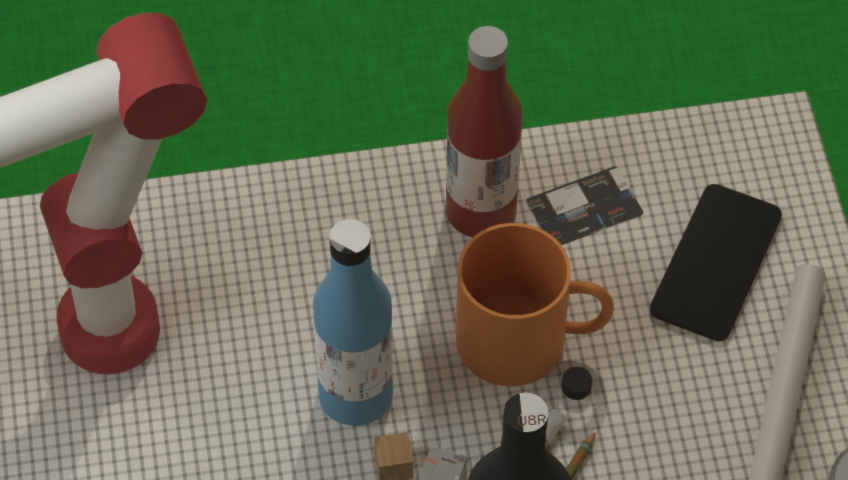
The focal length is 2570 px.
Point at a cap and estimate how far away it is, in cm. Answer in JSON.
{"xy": [576, 383], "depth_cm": 205.7}
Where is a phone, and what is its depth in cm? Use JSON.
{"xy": [716, 262], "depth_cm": 212.5}
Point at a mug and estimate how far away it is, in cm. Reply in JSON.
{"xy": [518, 286], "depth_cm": 210.2}
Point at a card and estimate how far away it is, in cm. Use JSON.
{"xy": [585, 206], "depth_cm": 216.4}
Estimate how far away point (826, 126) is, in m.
3.165
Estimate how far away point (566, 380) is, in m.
2.058
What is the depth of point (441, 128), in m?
3.161
